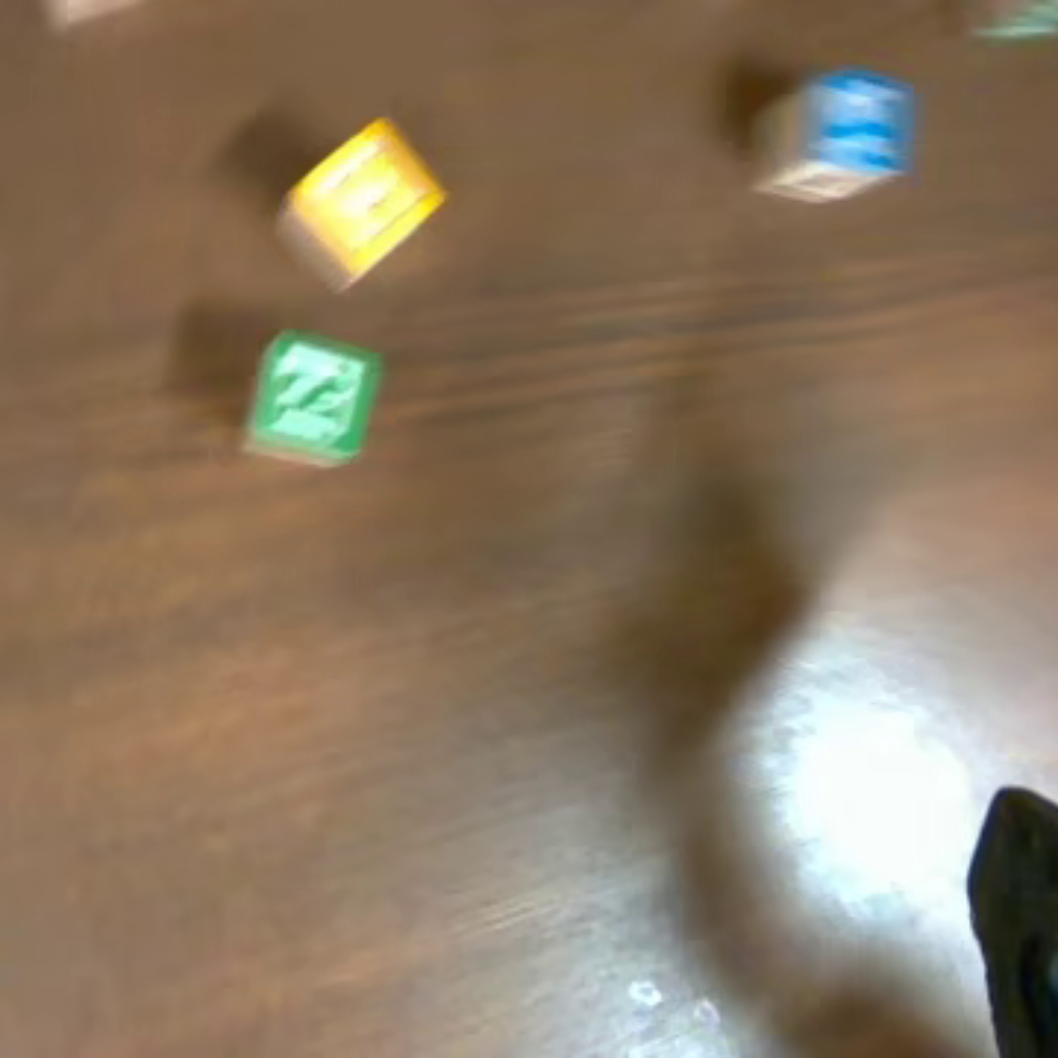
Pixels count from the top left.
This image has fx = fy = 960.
Which edge of the photo, left or right, is the yellow cube at (x=368, y=192) farther from?
Right.
In a 1x2 grid whose cells are indexed by decreasing x, which cell contains the yellow cube at (x=368, y=192), column 1 or column 0?
Column 1.
